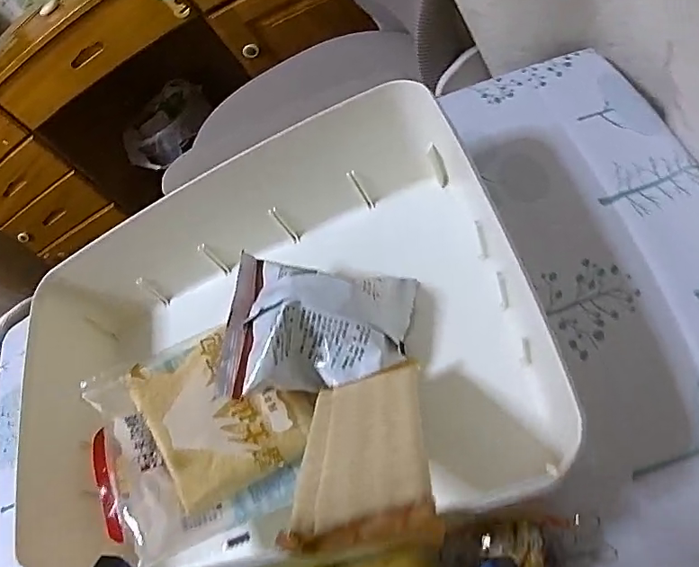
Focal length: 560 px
Is the point at (x=598, y=146) nearer to the camera than the point at (x=445, y=407), or the other way round?
the point at (x=445, y=407)

Would you say the point at (x=402, y=341) or the point at (x=690, y=544) is farther from the camera?
the point at (x=402, y=341)

What is the distance between the point at (x=598, y=146) and the point at (x=65, y=48), measured point to point?
approx. 42.2 in

What's the z-distance of the point at (x=681, y=75) from the camera?
approx. 11.2 in

distance camera the point at (x=65, y=48)
approx. 39.0 in

What distance is the point at (x=459, y=496) from the camera at?
approx. 10.5 in

